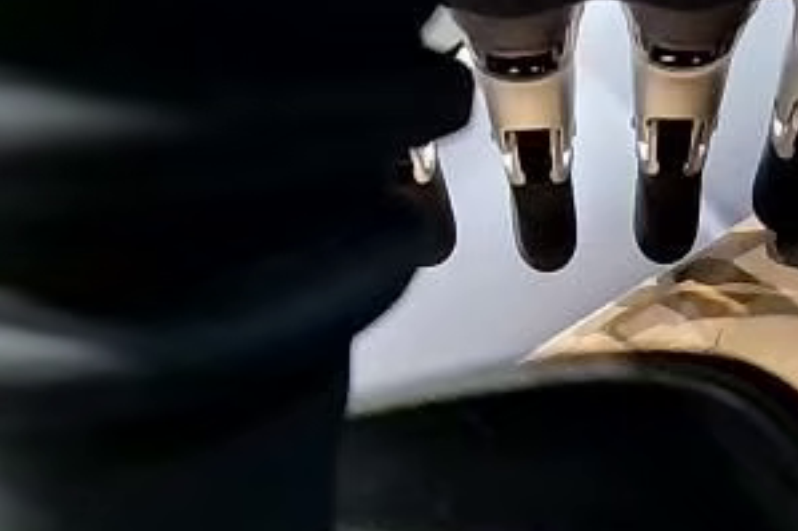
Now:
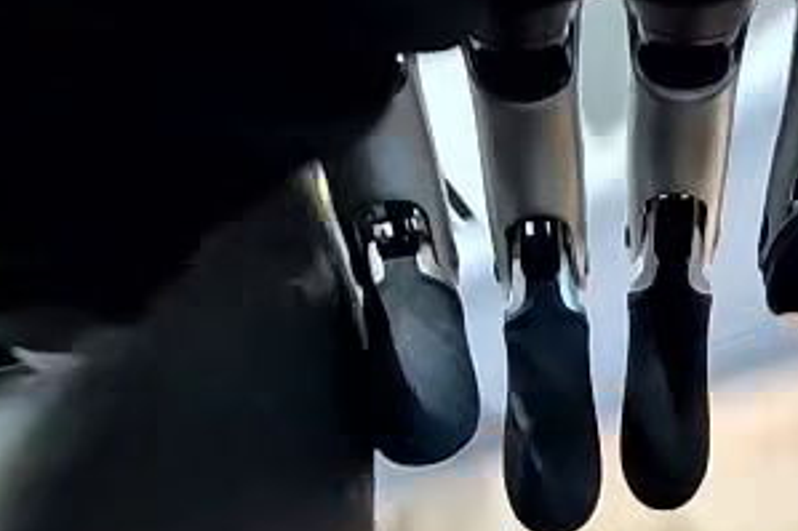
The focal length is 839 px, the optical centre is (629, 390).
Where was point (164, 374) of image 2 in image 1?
on the gripper
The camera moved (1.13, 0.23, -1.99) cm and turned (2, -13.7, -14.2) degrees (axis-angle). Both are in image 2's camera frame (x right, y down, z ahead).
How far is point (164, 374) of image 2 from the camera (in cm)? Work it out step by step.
In image 1: it moves with the camera, so can't triangulate
Estimated depth: about 6.5 cm
